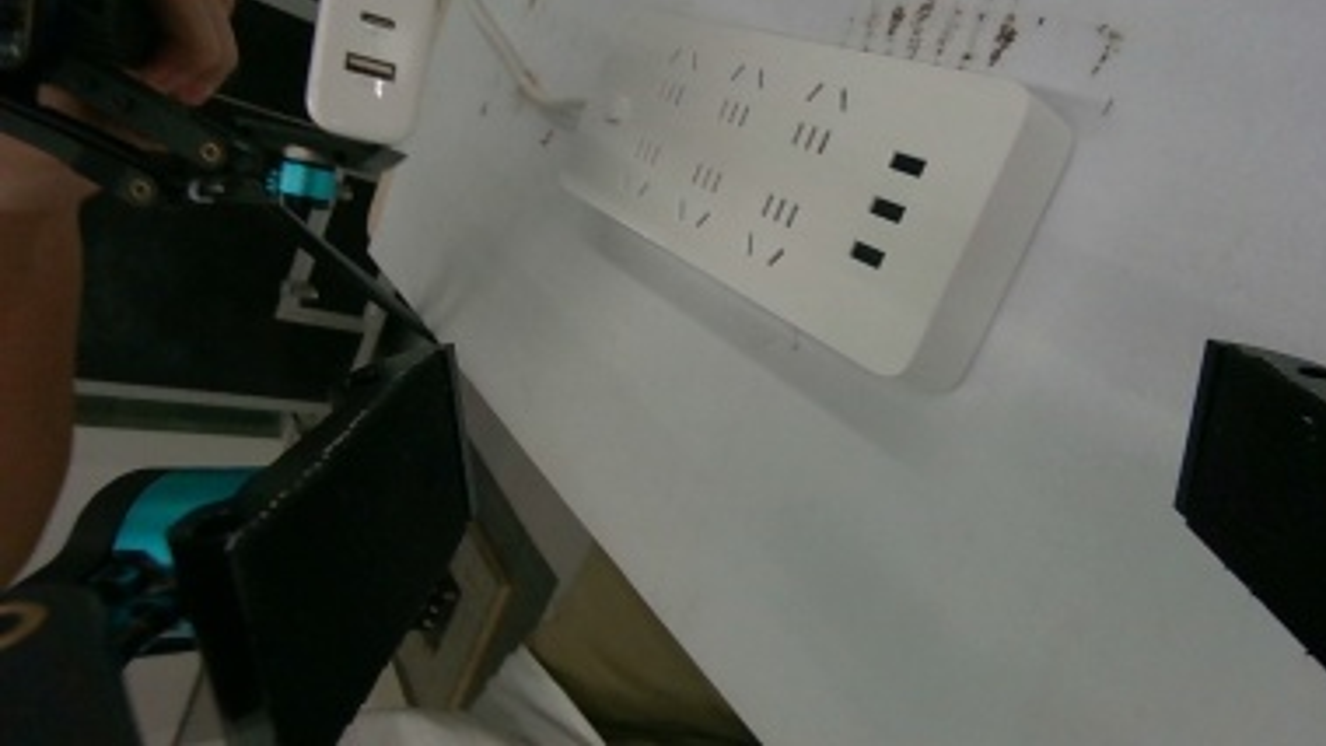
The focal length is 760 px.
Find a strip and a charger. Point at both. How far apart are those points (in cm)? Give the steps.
Strip: at (813, 183), depth ≈ 24.0 cm
Charger: at (369, 47), depth ≈ 20.1 cm
Offset in the image plane ≈ 12.6 cm
Depth offset = 24.0 - 20.1 = 3.9 cm
Distance = √(offset in the image plane² + depth offset²) = √(12.6² + 3.9²) = 13.2 cm
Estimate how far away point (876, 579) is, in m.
0.230
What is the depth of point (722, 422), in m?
0.290
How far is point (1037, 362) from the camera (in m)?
0.207
